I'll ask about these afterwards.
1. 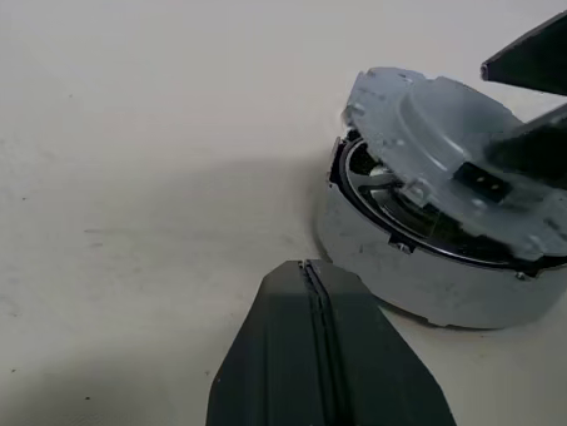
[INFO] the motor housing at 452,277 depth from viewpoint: 5.6 inches
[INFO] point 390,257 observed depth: 5.7 inches
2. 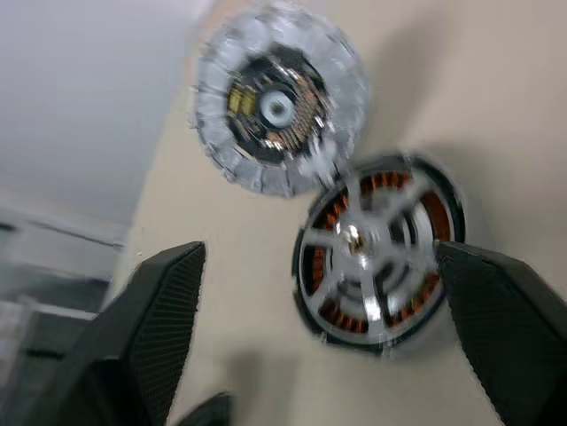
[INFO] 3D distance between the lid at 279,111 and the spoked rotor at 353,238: 2.9 inches
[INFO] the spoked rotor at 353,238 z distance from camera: 6.4 inches
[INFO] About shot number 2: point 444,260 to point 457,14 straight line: 6.2 inches
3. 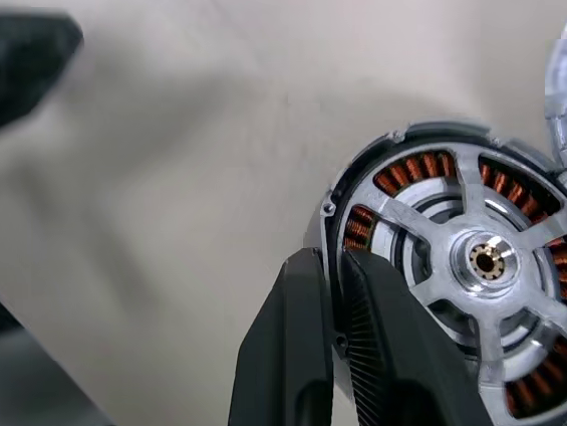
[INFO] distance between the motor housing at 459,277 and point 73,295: 6.0 inches
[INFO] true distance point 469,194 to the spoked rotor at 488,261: 0.7 inches
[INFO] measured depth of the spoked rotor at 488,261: 3.8 inches
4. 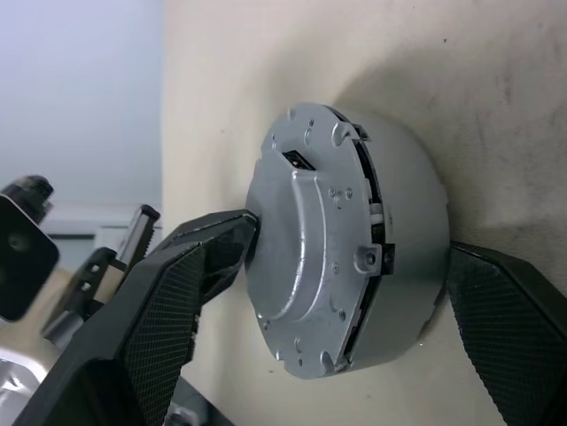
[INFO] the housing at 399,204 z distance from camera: 3.2 inches
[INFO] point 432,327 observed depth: 4.0 inches
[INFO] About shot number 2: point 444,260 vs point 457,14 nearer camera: Point 444,260
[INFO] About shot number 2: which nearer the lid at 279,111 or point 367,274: Point 367,274
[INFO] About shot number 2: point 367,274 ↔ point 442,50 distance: 5.1 inches
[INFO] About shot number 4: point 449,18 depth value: 3.9 inches
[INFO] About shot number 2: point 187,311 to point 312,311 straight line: 3.6 inches
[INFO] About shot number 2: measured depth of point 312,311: 6.5 inches
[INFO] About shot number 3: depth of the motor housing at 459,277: 3.8 inches
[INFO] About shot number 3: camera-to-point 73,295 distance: 6.6 inches
